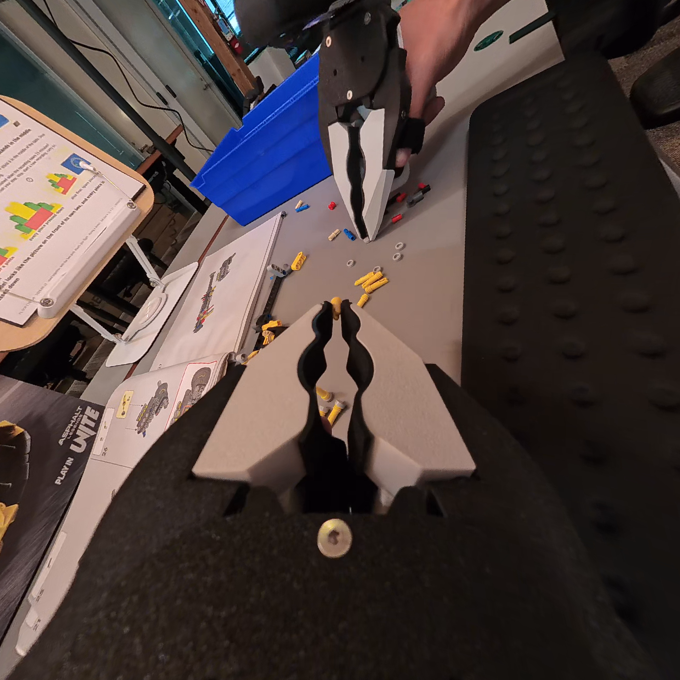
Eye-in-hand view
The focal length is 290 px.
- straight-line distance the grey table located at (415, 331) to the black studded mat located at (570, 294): 3.5 inches
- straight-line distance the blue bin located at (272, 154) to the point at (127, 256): 91.3 inches
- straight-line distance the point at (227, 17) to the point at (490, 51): 257.8 inches
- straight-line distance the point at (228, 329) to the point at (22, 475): 10.7 inches
